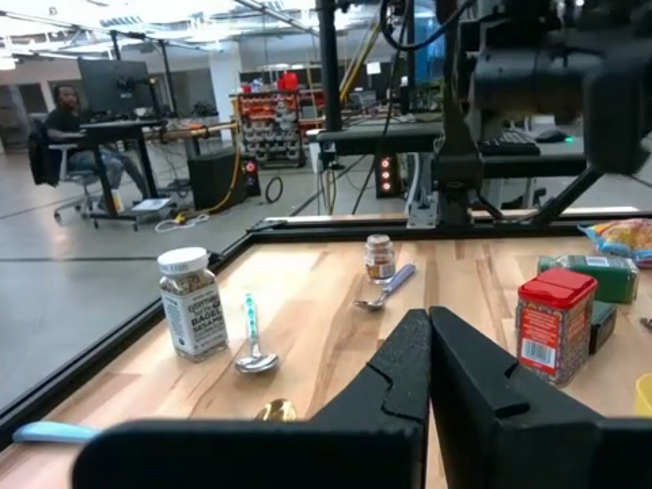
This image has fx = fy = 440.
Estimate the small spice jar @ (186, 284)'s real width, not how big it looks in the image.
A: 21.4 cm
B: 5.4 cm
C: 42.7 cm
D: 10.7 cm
B: 5.4 cm
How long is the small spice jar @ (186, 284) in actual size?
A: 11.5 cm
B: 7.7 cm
A: 11.5 cm
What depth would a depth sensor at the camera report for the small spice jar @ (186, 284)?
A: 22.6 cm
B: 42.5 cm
B: 42.5 cm
